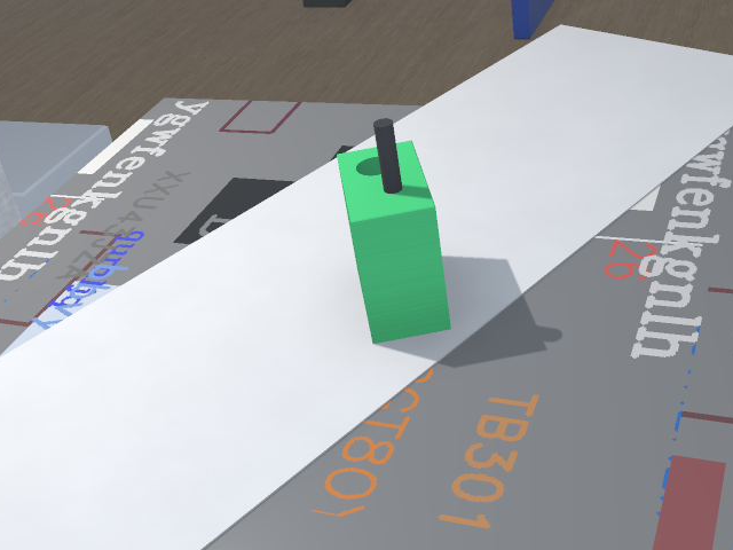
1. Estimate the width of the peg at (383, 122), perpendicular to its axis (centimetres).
1
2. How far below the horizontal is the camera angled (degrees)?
33
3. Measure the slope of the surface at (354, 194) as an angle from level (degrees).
0
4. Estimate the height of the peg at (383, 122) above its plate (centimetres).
4
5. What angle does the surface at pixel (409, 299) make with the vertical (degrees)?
0
